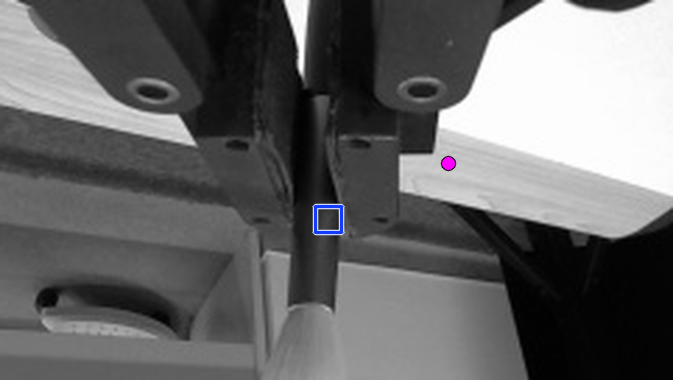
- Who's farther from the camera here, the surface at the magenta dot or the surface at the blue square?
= surface at the magenta dot
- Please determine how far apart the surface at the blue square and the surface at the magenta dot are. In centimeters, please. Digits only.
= 39.8
